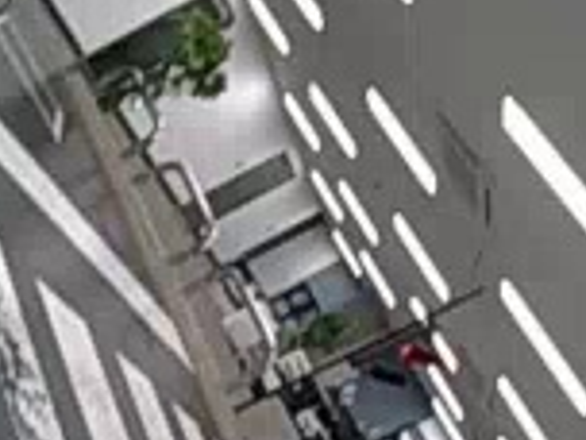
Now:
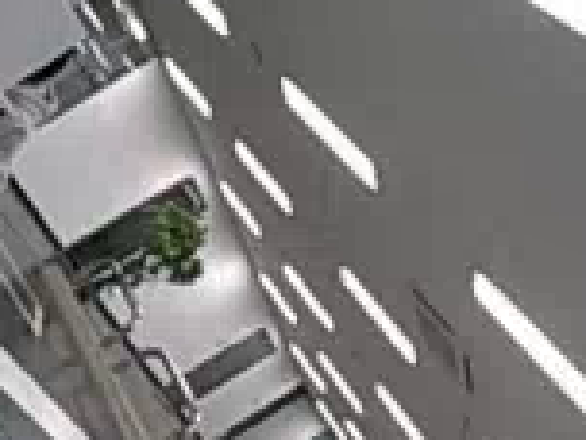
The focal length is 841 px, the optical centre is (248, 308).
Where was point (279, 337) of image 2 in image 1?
[300, 162]
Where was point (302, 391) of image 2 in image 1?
[319, 220]
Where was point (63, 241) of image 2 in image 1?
[85, 48]
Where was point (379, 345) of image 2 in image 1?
[401, 174]
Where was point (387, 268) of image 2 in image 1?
[415, 92]
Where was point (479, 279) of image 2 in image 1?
[511, 109]
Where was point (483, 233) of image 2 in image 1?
[518, 57]
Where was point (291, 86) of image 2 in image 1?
out of view
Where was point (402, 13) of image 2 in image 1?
out of view
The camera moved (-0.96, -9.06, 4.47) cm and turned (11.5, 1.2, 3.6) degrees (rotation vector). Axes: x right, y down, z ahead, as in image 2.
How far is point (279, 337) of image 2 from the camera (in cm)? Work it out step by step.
Same point in image 1: (300, 162)
Lens distortion: small
Corrected for the turn = (300, 162) rotated by (-11.5, -1.2, -3.6) degrees = (278, 330)
Parallax in y = 330 - 337 = -7 px, too small to triangulate
Depth by eye ≈ 888.2 cm
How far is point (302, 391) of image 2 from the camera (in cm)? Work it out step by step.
Same point in image 1: (319, 220)
Lens distortion: small
Corrected for the turn = (319, 220) rotated by (-11.5, -1.2, -3.6) degrees = (301, 386)
Parallax in y = 386 - 391 = -5 px, too small to triangulate
Depth by eye ≈ 890.4 cm
